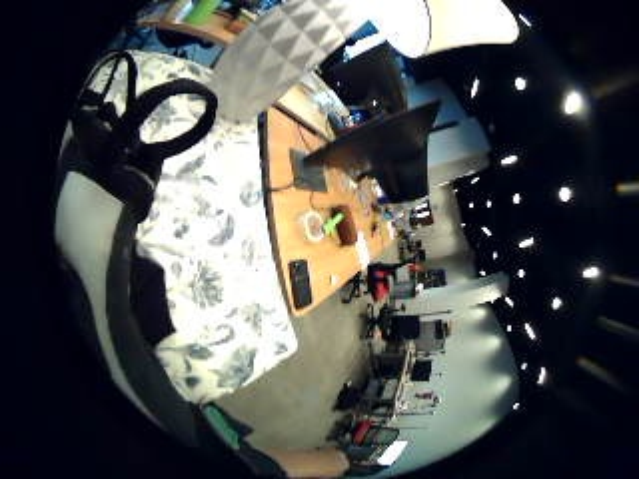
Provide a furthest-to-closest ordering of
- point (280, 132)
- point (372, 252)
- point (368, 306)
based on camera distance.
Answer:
point (368, 306) > point (372, 252) > point (280, 132)

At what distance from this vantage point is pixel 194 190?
8.81 inches

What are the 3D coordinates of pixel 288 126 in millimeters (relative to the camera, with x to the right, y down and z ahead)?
(-148, -398, 599)

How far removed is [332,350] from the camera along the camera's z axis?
57.01 inches

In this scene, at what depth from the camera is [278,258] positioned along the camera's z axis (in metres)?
0.44

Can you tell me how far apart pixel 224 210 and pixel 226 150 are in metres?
0.14

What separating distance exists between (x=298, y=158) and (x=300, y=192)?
0.15 meters

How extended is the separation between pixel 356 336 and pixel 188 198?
2572 mm

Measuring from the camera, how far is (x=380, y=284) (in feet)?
5.47

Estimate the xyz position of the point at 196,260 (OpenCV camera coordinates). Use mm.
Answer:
(-210, 71, 206)

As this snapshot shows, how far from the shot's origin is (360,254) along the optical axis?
89.5 centimetres

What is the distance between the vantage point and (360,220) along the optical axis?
1.02 metres

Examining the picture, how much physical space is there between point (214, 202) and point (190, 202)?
4.6 centimetres

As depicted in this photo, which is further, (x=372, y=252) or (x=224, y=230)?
(x=372, y=252)

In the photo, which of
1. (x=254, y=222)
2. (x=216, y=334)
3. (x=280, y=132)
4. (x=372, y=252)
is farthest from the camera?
(x=372, y=252)

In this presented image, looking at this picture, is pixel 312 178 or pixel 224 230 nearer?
pixel 224 230

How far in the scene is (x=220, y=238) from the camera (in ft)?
0.82

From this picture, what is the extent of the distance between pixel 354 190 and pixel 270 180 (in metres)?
0.69

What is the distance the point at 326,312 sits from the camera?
5.025 ft

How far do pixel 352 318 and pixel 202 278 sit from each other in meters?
2.23

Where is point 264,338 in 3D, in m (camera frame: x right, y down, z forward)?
(-0.122, 0.254, 0.260)

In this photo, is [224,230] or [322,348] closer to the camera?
[224,230]

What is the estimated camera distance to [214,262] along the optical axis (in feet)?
0.76
